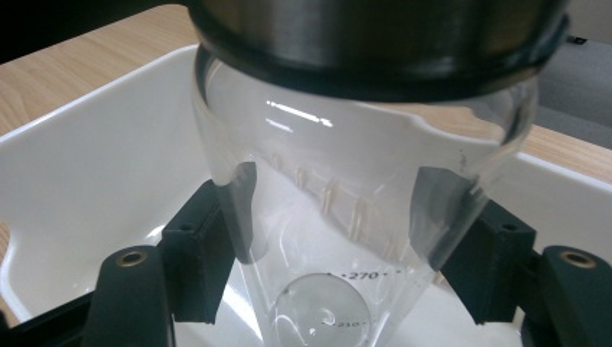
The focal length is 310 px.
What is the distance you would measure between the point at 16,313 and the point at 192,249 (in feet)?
0.281

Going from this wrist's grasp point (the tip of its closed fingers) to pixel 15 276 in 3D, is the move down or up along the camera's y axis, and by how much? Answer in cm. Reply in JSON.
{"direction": "down", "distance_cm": 3.3}

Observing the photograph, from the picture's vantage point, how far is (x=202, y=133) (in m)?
0.202

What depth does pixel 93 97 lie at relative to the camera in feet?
0.453

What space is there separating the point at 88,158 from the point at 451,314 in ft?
0.645

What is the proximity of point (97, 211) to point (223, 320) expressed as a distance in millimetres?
86

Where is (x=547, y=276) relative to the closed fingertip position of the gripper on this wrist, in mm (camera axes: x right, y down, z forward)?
(37, 11, -53)

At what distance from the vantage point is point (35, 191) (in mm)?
132

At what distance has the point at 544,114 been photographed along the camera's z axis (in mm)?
1150

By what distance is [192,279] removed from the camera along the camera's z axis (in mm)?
69

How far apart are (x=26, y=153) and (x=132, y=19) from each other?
1.198 ft

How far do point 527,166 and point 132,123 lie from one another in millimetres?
177

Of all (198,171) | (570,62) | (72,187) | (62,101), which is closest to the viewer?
(72,187)

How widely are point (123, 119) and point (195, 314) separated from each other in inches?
4.73

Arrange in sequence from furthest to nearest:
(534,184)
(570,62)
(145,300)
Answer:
1. (570,62)
2. (534,184)
3. (145,300)

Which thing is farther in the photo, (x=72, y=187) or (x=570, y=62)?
(x=570, y=62)

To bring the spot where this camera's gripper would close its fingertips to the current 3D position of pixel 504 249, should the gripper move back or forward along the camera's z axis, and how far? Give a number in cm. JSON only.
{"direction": "back", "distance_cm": 4.4}

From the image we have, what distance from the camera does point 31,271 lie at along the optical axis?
0.439 feet

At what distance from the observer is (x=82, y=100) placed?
13.5cm

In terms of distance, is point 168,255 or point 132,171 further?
point 132,171

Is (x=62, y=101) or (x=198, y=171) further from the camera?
(x=62, y=101)

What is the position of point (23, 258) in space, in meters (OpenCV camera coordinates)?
(-0.119, 0.036, 0.132)

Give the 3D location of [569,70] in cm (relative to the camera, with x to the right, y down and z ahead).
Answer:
(115.3, -45.3, 135.4)

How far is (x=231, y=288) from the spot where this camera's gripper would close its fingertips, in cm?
9.4

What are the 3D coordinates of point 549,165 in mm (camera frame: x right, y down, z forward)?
(88, -3, 111)

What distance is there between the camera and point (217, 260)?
7.7 centimetres

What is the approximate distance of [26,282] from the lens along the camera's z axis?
0.424ft
